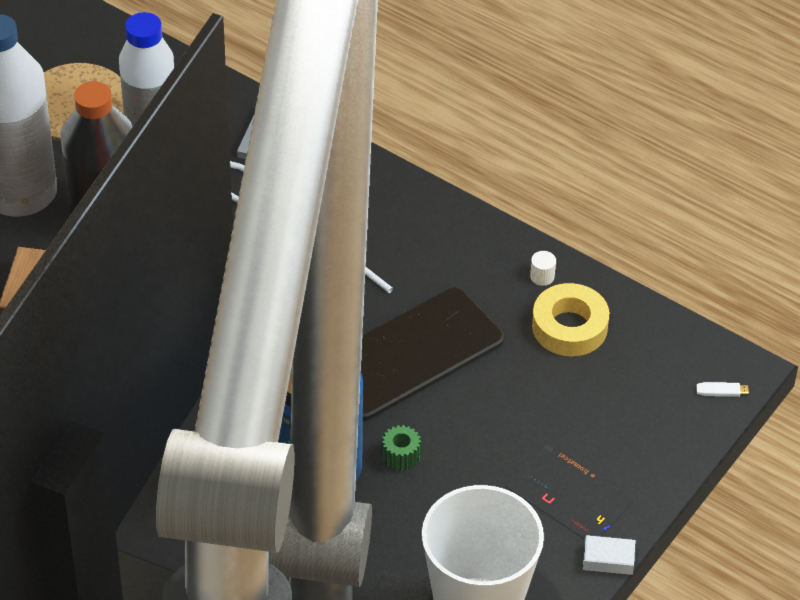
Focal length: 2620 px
The cap at (543, 268) and the phone at (423, 348) sit about 0.13 m from each other.
From where the picture was taken, the phone at (423, 348) is about 2.13 m away.
In this image, the depth of the plug at (721, 389) is roughly 2.11 m.
Of the block at (609, 555) and pixel (277, 182), the one in front from the camera's view is pixel (277, 182).
